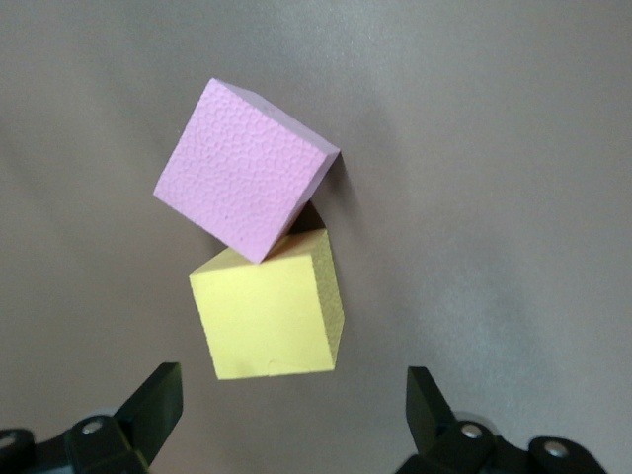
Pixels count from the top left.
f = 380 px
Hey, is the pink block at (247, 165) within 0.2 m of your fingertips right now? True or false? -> True
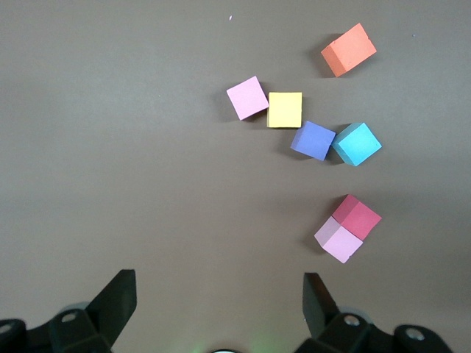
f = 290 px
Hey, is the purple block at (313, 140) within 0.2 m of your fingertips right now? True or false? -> False
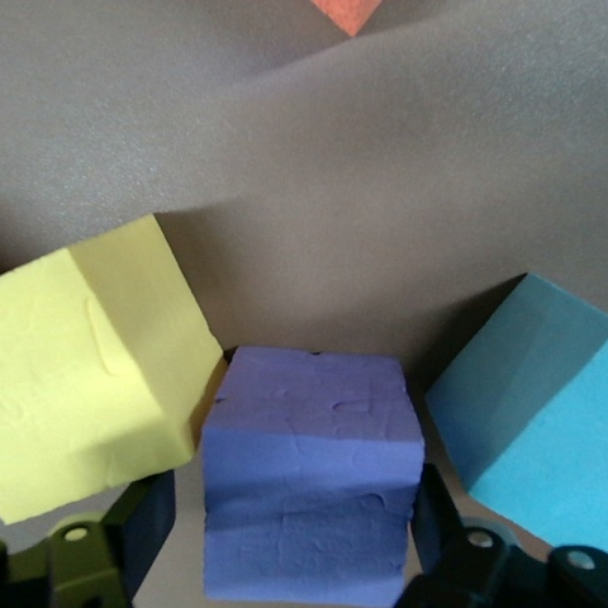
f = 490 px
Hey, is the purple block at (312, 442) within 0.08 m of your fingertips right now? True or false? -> True
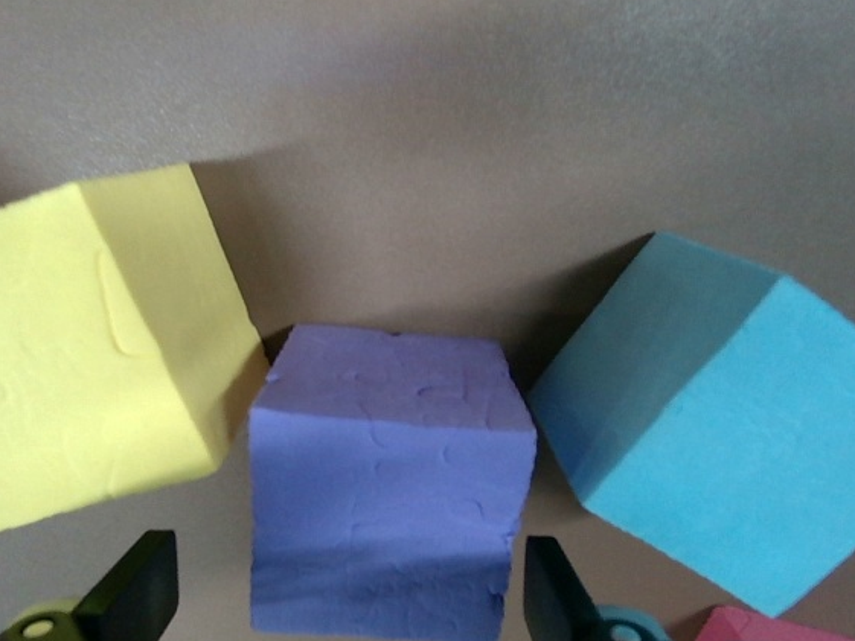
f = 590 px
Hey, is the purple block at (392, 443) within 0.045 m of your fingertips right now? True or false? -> False
